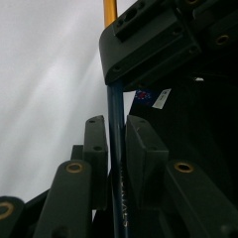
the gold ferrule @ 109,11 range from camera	99 mm
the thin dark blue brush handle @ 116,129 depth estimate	94 mm
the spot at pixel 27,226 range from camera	54 mm
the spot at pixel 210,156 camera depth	256 mm
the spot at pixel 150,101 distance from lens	226 mm
